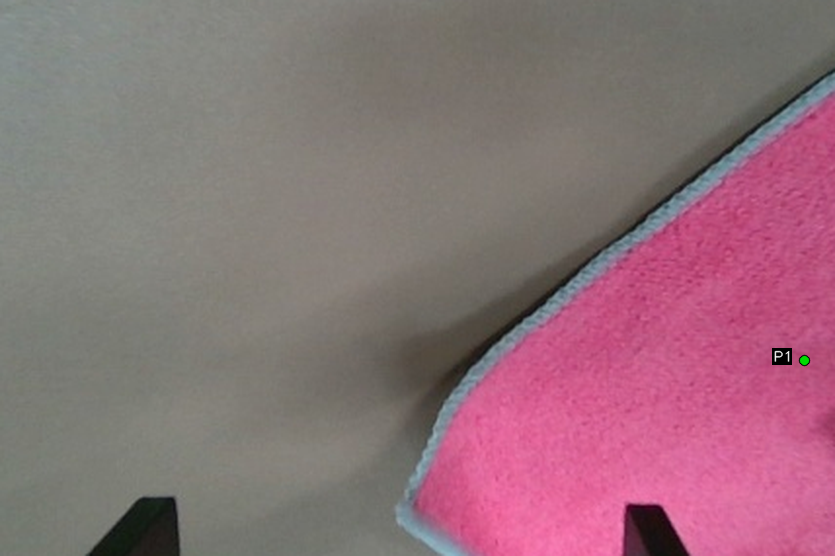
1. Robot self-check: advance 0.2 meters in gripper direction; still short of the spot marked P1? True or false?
False.
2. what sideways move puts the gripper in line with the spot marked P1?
0.117 meters right, more or less.
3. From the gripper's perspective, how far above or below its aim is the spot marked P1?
Estimate: 0.017 meters up.
